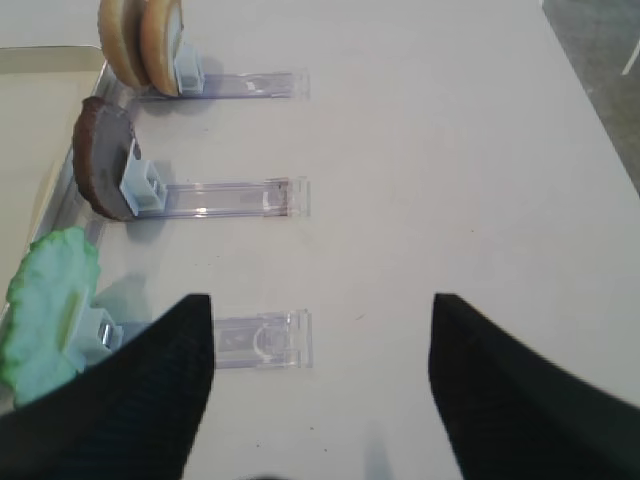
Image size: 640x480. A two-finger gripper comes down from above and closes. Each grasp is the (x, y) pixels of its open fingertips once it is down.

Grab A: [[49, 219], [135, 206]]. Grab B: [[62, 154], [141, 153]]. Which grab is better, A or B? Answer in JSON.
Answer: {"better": "B", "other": "misses"}

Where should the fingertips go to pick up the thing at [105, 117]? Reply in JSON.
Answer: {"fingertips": [[67, 147], [142, 143]]}

